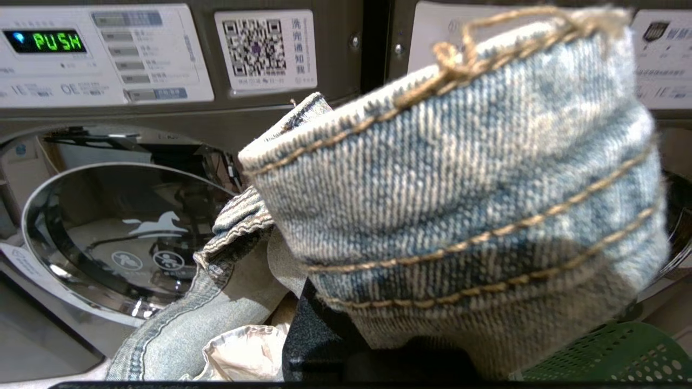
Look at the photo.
Question: I want to know how far the green perforated plastic laundry basket at (605,351) is from the camera. (Unit: mm) No need to be exact.
Answer: 889mm

Question: I want to know how far pixel (35,255) is from the camera. (Unit: mm) No need to be exact.
Answer: 587mm

Question: I want to know how far pixel (32,246) is from the camera. (Unit: mm) No need to be exact.
Answer: 573mm

Question: I want to know how far pixel (157,273) is from the camera. (Unit: mm) No need to be exact.
Answer: 649mm

Question: I want to know how far pixel (277,96) is from the camera. (Unit: mm) No need to be exact.
Answer: 418mm

Question: I want to know how far pixel (657,60) is from the camera. (Unit: mm) No need to be exact.
Answer: 359mm

Question: Seen from the camera, which is farther off, pixel (232,103) or pixel (640,362)?
Answer: pixel (640,362)

